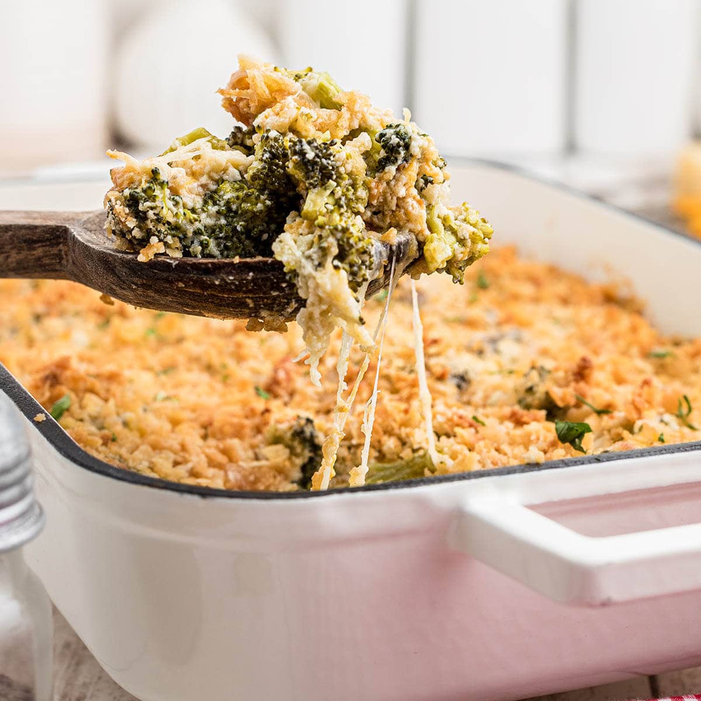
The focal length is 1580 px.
In person, which is bigger, the casserole filling @ x=305, y=211 or the shredded cheese @ x=372, y=400?
=> The casserole filling.
Calculate the distance from the casserole filling @ x=305, y=211 to the shredded cheese @ x=372, y=400.
=> 52mm.
Can you measure the broccoli floret @ x=332, y=207 to the broccoli stem @ x=399, y=469?
=> 82mm.
